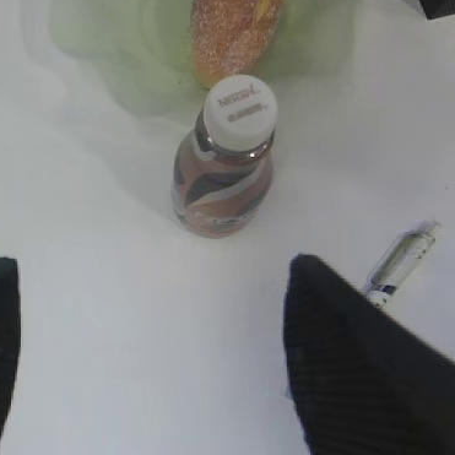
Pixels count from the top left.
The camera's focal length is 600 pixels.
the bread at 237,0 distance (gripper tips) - 30.7 centimeters.
